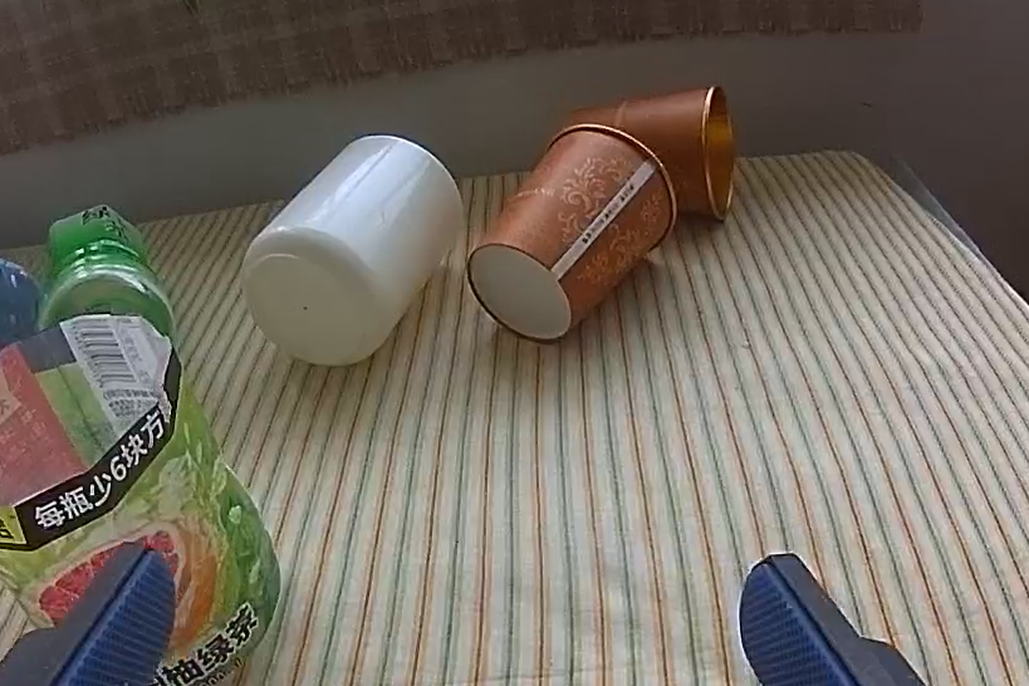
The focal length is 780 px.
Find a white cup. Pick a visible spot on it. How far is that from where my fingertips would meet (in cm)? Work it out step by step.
Where the fingertips would meet: at (455, 548), depth ≈ 12.9 cm
White cup: at (351, 253), depth ≈ 30.8 cm
Forward = object depth − fingertip depth = 30.8 − 12.9 = 17.9 cm
Right of the fingertips ≈ -4.0 cm
Down from the fingertips ≈ -6.9 cm
Total distance = √(forward² + right² + down²) = √(17.9² + (-4.0)² + (-6.9)²) = 19.6 cm
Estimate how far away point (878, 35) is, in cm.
45.2
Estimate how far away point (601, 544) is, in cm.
24.4
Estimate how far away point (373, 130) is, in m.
0.51
